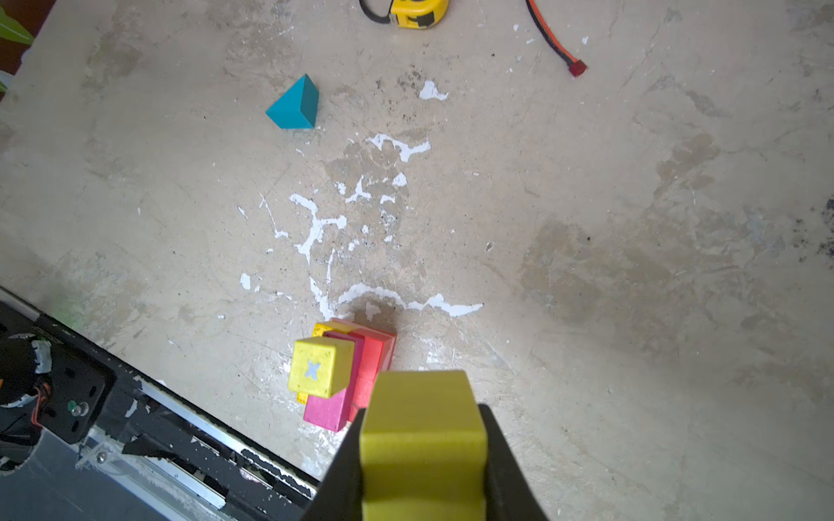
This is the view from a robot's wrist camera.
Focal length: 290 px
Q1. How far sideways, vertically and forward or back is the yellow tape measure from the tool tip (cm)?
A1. 1.0 cm right, 15.9 cm up and 32.4 cm forward to reach the yellow tape measure.

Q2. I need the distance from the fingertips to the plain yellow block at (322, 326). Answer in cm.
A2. That's about 15.6 cm.

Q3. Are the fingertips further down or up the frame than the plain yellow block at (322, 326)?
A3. The fingertips are further down in the frame.

